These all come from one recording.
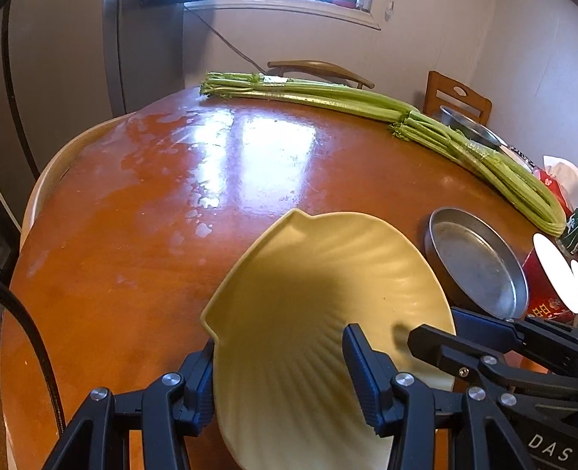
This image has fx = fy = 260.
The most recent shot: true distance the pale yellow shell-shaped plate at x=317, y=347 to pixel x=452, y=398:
74 mm.
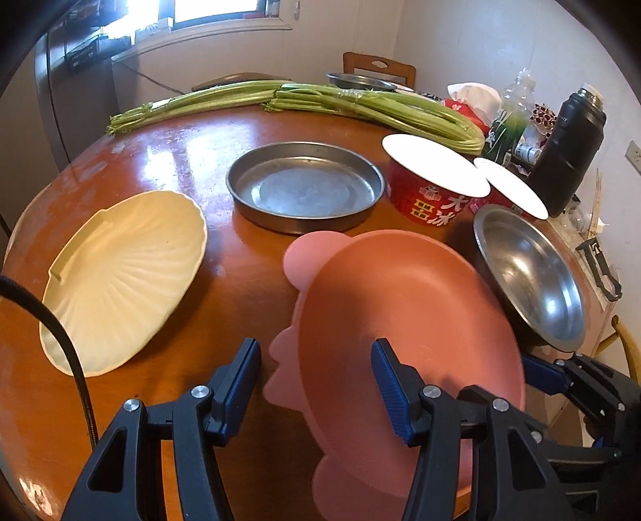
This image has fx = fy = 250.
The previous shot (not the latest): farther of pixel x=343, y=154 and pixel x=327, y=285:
Pixel x=343, y=154.
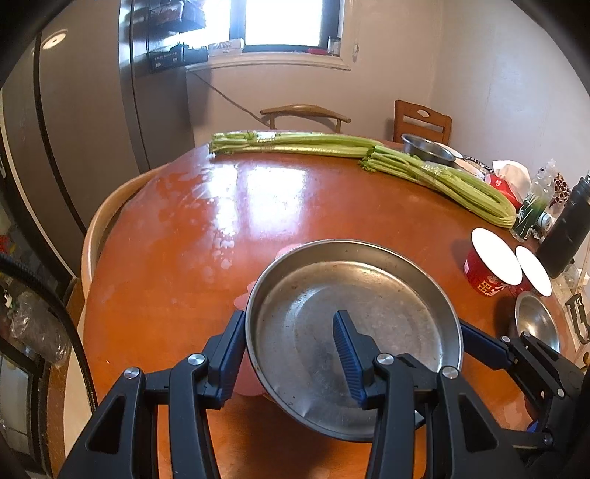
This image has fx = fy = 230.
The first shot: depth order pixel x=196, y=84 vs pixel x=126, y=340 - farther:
Pixel x=196, y=84.
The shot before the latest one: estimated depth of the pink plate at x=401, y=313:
141 mm.
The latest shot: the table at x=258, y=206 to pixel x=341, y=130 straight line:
1176 mm.
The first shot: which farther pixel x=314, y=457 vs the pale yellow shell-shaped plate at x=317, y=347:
The pale yellow shell-shaped plate at x=317, y=347.
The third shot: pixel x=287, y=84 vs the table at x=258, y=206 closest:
The table at x=258, y=206.
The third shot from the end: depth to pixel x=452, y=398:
60 mm.
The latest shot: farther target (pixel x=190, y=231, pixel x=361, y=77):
Pixel x=361, y=77.
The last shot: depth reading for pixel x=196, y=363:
73 mm.
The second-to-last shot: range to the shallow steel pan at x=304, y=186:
219 mm.
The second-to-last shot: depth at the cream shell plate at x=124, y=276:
135 mm.
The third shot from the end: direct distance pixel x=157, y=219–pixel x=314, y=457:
200 mm.
